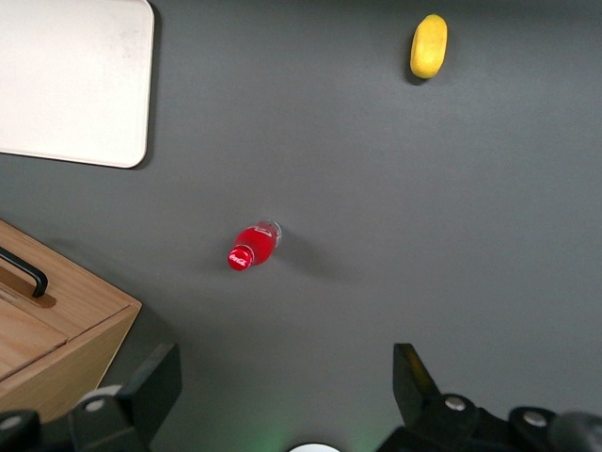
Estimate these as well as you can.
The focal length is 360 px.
Query: Quick one: depth of the bottle? Answer in cm. Roughly is fine. Return JSON.
Result: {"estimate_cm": 47}
